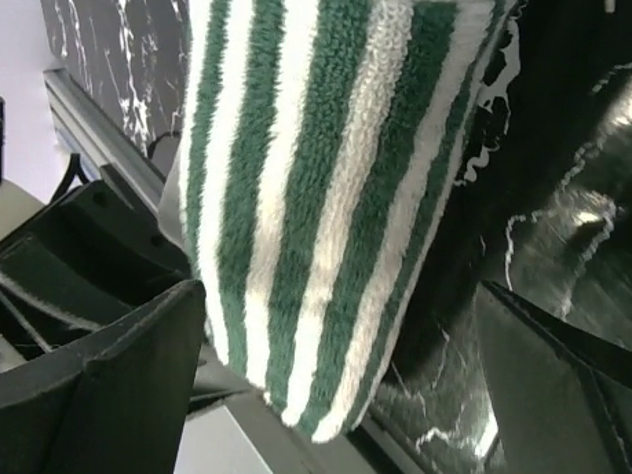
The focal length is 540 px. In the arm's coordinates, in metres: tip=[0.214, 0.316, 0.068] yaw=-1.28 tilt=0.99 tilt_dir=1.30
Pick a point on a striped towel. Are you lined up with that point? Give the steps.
Striped towel: at (353, 4)
Going straight down, the gripper lands at: (378, 277)
Offset right in the image ≈ 0.016 m, after correcting for the viewing angle (in raw pixels, the point is left of the landing spot)
Offset up in the image ≈ 0.075 m
Image right, in the arm's axes = (cos(yaw), sin(yaw)) = (cos(-1.28), sin(-1.28)) = (0.287, -0.958)
Image up, in the arm's axes = (-sin(yaw), cos(yaw)) = (0.958, 0.287)
Move = offset right × image right + offset up × image up = 0.016 × (0.287, -0.958) + 0.075 × (0.958, 0.287) = (0.076, 0.006) m
New position = tip + move = (0.214, 0.316) + (0.076, 0.006) = (0.290, 0.322) m
Length of the move = √(0.076² + 0.006²) = 0.076 m
Lined up (within 0.02 m)? 0.076 ≥ 0.02, so no
